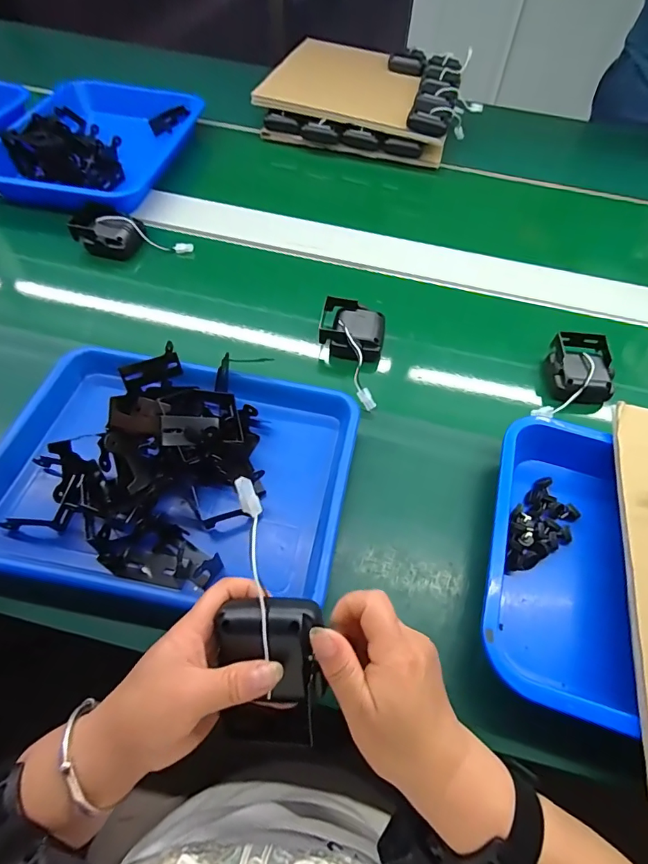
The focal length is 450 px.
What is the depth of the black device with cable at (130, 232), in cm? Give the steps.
Opposite edges: (83, 208), (191, 254)
True size ~ 16.5 cm
Size in pixels = sqrt((191 - 83)**2 + (254 - 208)**2) = 117 px
Depth = focal length * true size / size in pixels = 450 * 16.5 / 117 = 63.5 cm
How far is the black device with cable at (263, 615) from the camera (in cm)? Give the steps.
Opposite edges: (249, 478), (256, 740)
True size ~ 16.9 cm
Size in pixels = sqrt((256 - 249)**2 + (740 - 478)**2) = 262 px
Depth = focal length * true size / size in pixels = 450 * 16.9 / 262 = 29.0 cm
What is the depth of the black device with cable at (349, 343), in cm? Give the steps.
Opposite edges: (375, 310), (364, 410)
True size ~ 12.2 cm
Size in pixels = sqrt((375 - 364)**2 + (410 - 310)**2) = 101 px
Depth = focal length * true size / size in pixels = 450 * 12.2 / 101 = 54.4 cm
